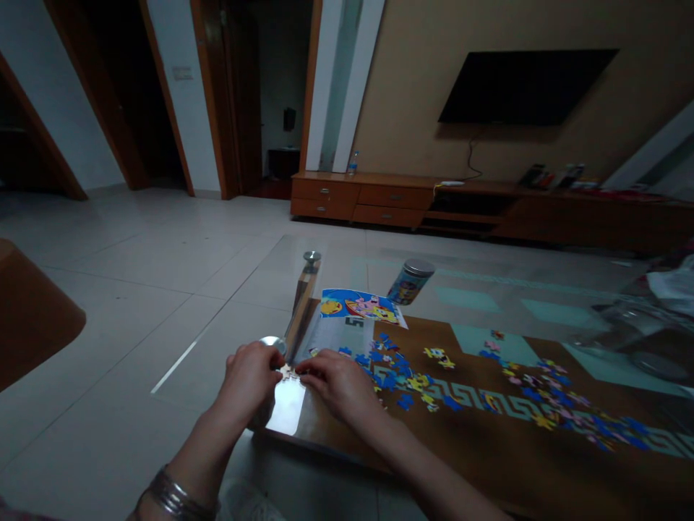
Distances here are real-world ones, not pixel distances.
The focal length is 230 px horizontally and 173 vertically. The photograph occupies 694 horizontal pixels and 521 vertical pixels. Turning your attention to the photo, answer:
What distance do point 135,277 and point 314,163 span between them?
1.617 m

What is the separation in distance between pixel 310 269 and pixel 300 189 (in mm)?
1169

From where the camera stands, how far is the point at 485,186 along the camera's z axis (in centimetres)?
181.4

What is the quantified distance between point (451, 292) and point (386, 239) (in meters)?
1.210

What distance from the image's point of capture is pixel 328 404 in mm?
270

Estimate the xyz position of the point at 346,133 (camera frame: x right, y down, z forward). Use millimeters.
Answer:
(-16, -1211, 1654)

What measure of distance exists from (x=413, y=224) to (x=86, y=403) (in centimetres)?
206.4

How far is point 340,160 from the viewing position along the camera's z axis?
5.658 ft

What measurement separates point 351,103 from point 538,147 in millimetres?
1263

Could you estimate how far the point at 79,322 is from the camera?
62.1 cm

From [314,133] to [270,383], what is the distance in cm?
199.1

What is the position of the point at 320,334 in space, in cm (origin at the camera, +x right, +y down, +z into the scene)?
(-9.3, 32.1, 75.1)

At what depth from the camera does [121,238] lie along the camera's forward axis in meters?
1.129

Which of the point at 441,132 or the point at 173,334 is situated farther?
the point at 441,132

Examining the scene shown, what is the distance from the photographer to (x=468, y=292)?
0.608m

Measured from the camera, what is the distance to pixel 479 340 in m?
0.474

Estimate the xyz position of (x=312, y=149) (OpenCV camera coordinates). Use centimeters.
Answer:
(-27.4, -113.1, 170.4)

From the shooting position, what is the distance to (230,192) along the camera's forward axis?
210.2cm

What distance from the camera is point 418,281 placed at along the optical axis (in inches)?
18.68
